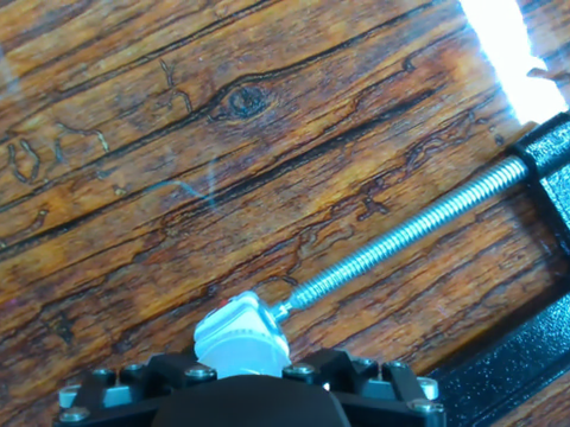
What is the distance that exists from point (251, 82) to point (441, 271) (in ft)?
0.547

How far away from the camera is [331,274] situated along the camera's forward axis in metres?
0.316

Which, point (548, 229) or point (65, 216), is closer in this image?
point (65, 216)

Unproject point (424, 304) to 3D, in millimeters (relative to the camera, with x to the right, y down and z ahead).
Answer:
(87, 57, 341)

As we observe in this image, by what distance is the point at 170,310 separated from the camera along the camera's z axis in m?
0.330

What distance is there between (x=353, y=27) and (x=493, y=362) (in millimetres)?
221

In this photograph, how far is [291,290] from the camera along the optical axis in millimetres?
335

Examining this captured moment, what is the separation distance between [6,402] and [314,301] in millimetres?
198

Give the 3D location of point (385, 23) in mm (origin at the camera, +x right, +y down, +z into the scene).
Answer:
(62, -118, 336)

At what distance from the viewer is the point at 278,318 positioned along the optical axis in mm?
315

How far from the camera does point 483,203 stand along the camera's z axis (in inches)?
13.49

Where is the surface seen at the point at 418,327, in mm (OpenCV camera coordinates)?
(83, 72, 341)

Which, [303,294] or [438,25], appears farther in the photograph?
[438,25]

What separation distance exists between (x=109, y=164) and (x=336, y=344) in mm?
179

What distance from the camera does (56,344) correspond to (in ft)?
1.067

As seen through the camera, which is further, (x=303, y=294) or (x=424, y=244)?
(x=424, y=244)

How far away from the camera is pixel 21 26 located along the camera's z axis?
319 millimetres

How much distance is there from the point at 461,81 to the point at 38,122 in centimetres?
26.2

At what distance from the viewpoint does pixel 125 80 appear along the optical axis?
324 millimetres

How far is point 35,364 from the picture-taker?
12.78 inches

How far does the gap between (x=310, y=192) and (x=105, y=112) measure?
0.136 m
